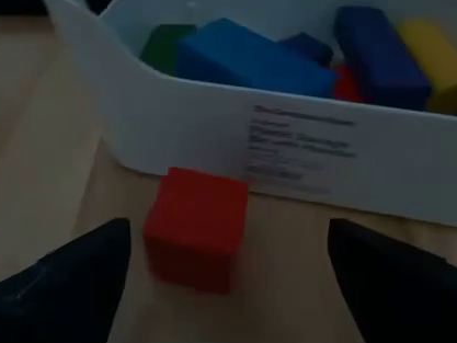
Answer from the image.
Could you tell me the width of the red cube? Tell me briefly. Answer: Something like 3.2 cm.
